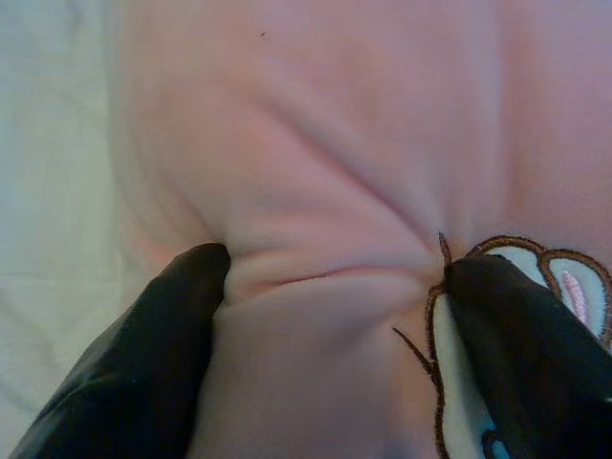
Seen from the camera, the point at (546, 123) lies at a depth of 0.095 m.
The z-distance from the camera to the point at (511, 46) is 0.093 m.
The point at (196, 192) and the point at (147, 302) are 0.031 m apart.
Along the camera's viewing axis, the point at (147, 302) is 0.070 m out.
